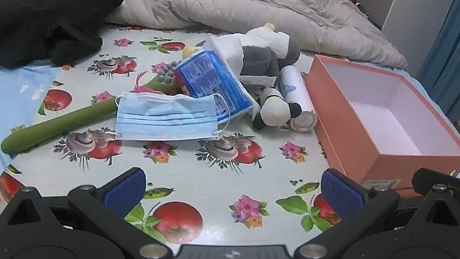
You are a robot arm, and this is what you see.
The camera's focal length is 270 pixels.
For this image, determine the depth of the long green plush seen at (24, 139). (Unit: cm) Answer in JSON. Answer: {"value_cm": 36.0}
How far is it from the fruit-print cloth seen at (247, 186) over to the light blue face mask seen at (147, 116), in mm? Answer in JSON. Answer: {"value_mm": 215}
